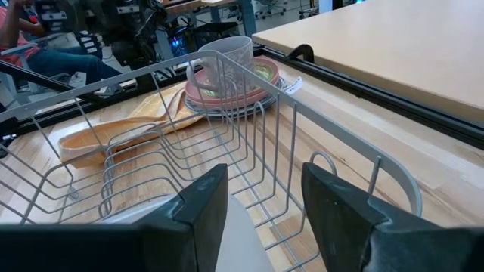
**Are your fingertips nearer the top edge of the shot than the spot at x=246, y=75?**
No.

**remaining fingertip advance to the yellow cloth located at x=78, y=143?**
26.8 cm.

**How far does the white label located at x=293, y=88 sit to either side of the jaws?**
Right 8.9 cm.

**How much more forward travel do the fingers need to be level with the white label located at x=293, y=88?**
38.0 cm.

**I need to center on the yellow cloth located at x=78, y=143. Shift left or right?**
Left.

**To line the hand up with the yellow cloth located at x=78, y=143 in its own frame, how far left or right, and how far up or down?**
Left 27.6 cm; down 9.5 cm.

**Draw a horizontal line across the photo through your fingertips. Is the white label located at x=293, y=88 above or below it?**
Above.

